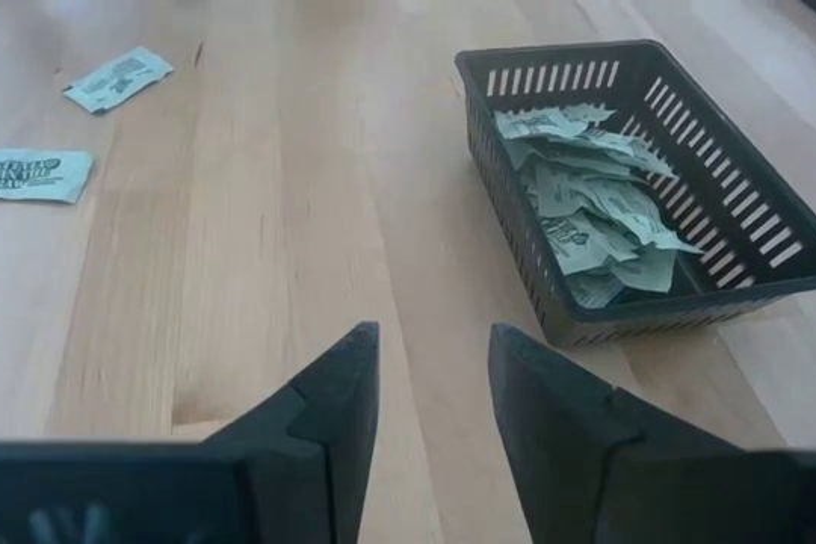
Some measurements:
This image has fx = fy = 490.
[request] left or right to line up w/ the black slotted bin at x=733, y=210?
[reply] right
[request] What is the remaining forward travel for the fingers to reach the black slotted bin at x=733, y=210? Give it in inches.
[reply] 4.5 in
